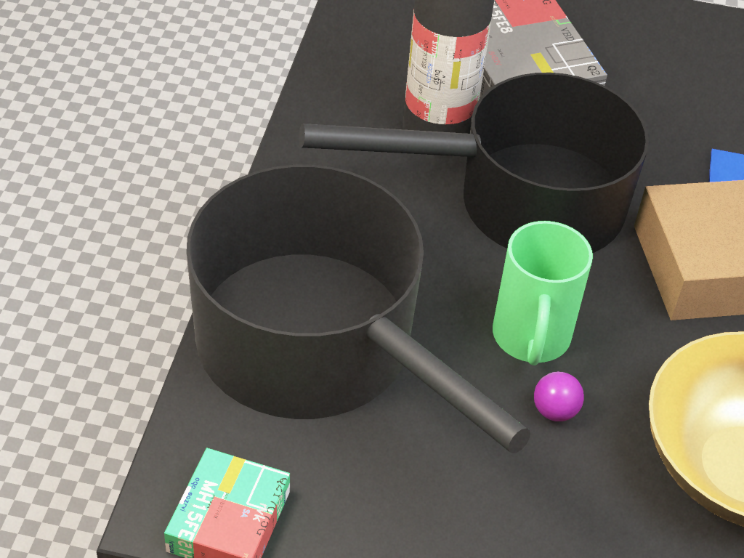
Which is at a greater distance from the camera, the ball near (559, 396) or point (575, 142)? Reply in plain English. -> point (575, 142)
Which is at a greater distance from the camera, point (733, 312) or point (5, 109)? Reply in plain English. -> point (5, 109)
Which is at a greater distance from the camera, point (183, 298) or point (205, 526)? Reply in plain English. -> point (183, 298)
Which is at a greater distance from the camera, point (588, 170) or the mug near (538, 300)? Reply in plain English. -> point (588, 170)
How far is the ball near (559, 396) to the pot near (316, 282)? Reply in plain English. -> Approximately 0.26m.
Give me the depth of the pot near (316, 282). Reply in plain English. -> Roughly 1.26m from the viewpoint.
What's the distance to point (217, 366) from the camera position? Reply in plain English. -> Roughly 1.15m from the viewpoint.
